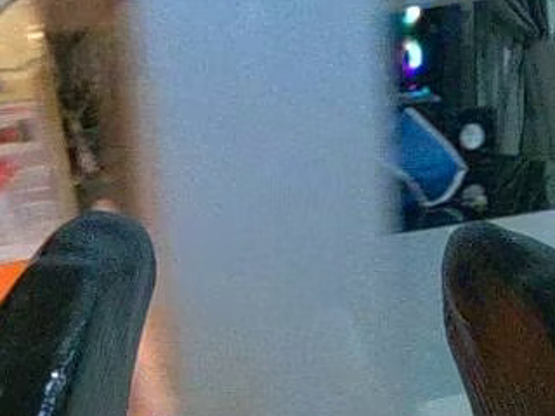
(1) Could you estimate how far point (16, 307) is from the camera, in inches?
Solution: 2.8 in.
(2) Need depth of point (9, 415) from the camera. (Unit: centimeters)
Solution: 6.1 cm.
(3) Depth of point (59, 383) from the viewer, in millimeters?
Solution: 64 mm.
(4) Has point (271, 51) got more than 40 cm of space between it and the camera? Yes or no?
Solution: No.
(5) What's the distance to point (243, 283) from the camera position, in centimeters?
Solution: 24.8 cm.
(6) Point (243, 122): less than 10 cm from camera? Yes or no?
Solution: No.
